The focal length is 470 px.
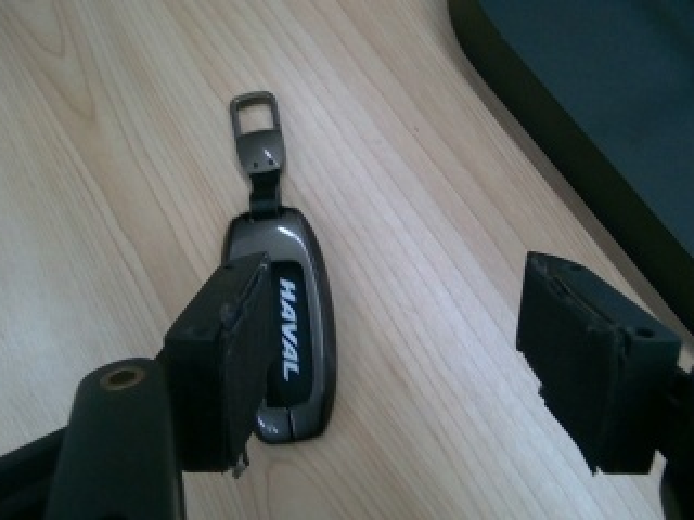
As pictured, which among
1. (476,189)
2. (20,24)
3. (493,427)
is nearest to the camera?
(493,427)

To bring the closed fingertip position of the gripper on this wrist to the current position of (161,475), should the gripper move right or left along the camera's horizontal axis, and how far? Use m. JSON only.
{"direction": "left", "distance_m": 0.031}

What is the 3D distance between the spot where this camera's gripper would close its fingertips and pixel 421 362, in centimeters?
8.3

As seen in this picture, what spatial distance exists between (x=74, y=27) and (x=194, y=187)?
0.350 ft

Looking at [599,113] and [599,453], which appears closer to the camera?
[599,453]

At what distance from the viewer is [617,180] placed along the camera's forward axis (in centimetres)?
17.9

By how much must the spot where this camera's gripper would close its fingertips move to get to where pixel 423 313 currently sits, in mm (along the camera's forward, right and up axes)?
(79, 20, -13)

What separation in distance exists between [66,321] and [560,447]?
0.201 metres

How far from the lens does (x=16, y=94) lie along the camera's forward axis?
0.219 meters

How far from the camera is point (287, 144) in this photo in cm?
21.1

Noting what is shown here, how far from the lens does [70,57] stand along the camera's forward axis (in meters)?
0.224

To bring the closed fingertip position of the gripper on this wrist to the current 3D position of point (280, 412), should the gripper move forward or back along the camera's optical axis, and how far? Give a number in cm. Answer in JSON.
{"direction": "forward", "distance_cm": 5.5}

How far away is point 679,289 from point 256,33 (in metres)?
0.216

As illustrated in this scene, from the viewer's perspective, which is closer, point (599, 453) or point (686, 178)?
point (599, 453)

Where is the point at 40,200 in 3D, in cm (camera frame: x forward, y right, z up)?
(20.6, -13.3, 2.6)

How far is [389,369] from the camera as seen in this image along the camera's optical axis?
18.5 cm

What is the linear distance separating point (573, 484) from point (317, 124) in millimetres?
180

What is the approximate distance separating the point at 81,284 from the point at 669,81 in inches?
11.01

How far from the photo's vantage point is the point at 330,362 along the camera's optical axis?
0.173m

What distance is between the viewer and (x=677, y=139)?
0.690 feet

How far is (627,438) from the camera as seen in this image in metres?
0.070

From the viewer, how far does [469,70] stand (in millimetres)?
221

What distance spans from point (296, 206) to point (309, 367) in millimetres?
71

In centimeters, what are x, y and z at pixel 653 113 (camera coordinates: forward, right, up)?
(21.4, 14.2, 6.8)

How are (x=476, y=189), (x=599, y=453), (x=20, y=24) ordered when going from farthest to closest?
(x=20, y=24), (x=476, y=189), (x=599, y=453)

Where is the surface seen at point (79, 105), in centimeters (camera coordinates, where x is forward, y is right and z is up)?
(21.8, -12.3, 7.1)

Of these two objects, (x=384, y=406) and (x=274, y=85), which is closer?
(x=384, y=406)
